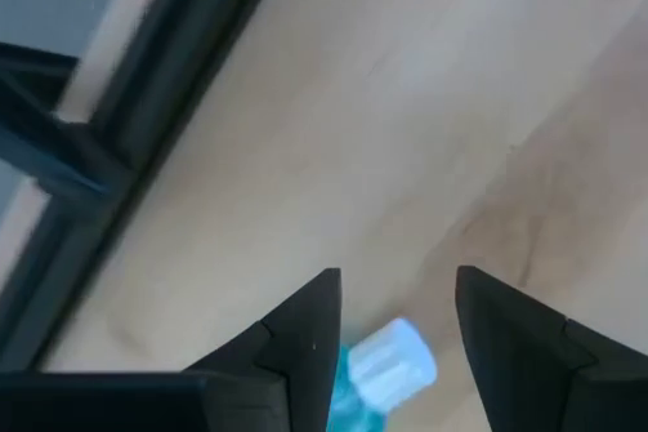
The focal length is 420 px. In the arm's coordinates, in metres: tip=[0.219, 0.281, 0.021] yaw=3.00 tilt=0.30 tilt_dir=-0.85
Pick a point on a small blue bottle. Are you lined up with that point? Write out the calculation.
Small blue bottle: at (385, 368)
Going straight down, the gripper lands at: (416, 249)
Gap right in the image ≈ -0.008 m
Gap up in the image ≈ -0.037 m
Image right, in the arm's axes = (cos(yaw), sin(yaw)) = (cos(3.00), sin(3.00)) = (-0.990, 0.141)
Image up, in the arm's axes = (-sin(yaw), cos(yaw)) = (-0.141, -0.990)
Move = gap right × image right + gap up × image up = -0.008 × (-0.990, 0.141) + (-0.037) × (-0.141, -0.990) = (0.013, 0.036) m
Target = tip + move = (0.219, 0.281) + (0.013, 0.036) = (0.232, 0.317) m
Distance to move = √(0.013² + 0.036²) = 0.038 m
Lined up (within 0.02 m)? 0.038 ≥ 0.02, so no
